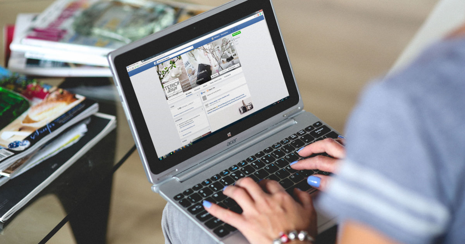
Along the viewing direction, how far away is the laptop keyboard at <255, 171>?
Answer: Around 77.3 cm.
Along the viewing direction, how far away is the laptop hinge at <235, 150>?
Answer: Around 80.7 cm.
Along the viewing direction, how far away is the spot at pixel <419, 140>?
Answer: Around 47.0 cm.
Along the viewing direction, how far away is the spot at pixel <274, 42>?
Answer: Around 81.1 cm.
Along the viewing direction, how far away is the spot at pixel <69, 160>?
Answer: Around 81.9 cm.
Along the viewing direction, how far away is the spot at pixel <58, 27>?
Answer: Around 103.0 cm.
